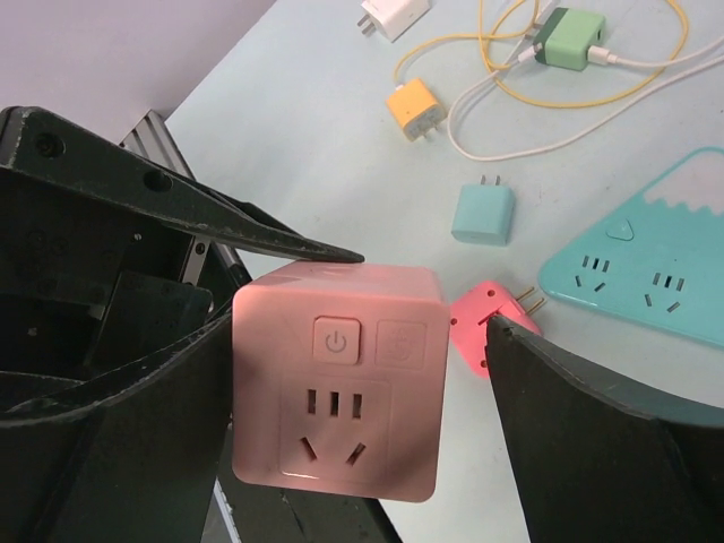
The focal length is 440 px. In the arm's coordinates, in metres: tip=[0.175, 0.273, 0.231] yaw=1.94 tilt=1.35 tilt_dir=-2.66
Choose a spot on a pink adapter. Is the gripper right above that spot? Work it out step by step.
Pink adapter: pixel (341, 344)
Where the gripper would land: (363, 324)
Error right in the image ~ 0.008 m, after correcting for the viewing angle (in raw pixels, the point is left of the landing spot)
Error up in the image ~ -0.015 m
Image right, in the arm's axes = (cos(yaw), sin(yaw)) = (cos(1.94), sin(1.94)) = (-0.361, 0.933)
Image up, in the arm's axes = (-sin(yaw), cos(yaw)) = (-0.933, -0.361)
Move = error right * image right + error up * image up = 0.008 * (-0.361, 0.933) + (-0.015) * (-0.933, -0.361) = (0.011, 0.013) m
New position = tip + move = (0.175, 0.273) + (0.011, 0.013) = (0.186, 0.286) m
Length of the move = sqrt(0.011**2 + 0.013**2) = 0.017 m
Lined up (within 0.02 m)? 0.017 < 0.02, so yes
